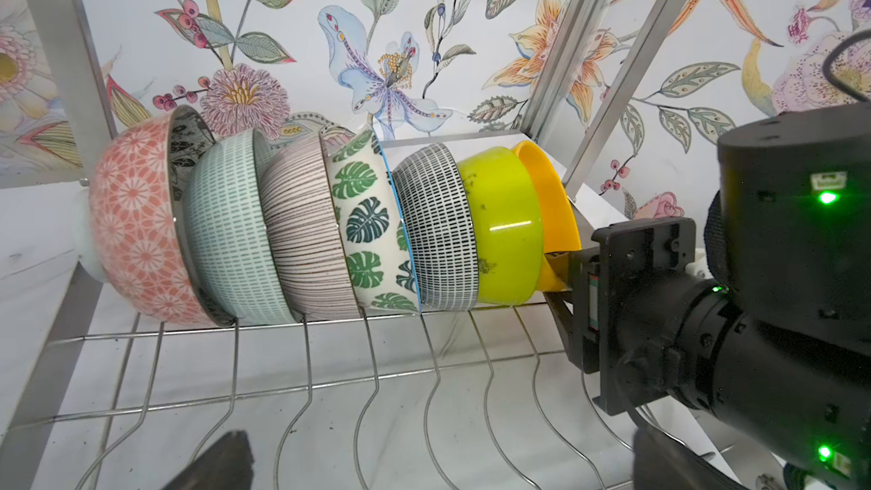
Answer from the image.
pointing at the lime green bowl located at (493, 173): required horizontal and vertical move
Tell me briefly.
Shift it 3.2 cm right and 1.2 cm up.

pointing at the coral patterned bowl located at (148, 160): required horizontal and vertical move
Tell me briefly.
Shift it 12.6 cm left and 3.6 cm up.

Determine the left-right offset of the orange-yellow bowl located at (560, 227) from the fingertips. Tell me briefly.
Approximately 7.5 cm right.

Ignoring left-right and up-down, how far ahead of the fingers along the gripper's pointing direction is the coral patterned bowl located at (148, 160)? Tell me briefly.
Estimated 10.8 cm.

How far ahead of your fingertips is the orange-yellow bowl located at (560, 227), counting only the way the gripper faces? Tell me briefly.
Looks like 15.7 cm.

